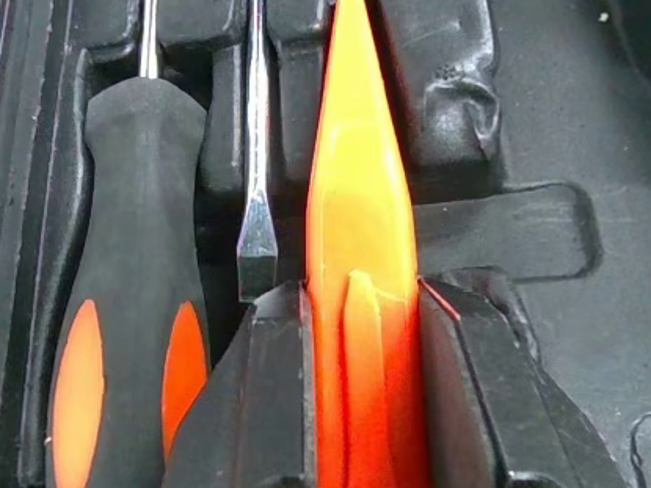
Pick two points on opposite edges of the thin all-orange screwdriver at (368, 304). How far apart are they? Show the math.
True span ≈ 1.5 cm
Opposite edges: (311, 306), (418, 303)
Apparent span = √((418 - 311)² + (306 - 303)²) = 107 px
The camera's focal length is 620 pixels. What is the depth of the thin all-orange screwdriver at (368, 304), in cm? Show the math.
Distance from the camera = focal length · true span / apparent span = 620 · 1.5 / 107 = 8.7 cm
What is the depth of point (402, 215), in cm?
9.2
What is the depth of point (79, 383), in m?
0.096
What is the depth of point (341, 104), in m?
0.102
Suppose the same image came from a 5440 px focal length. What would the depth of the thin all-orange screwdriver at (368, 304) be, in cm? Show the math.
Distance from the camera = focal length · true span / apparent span = 5440 · 1.5 / 107 = 76.3 cm
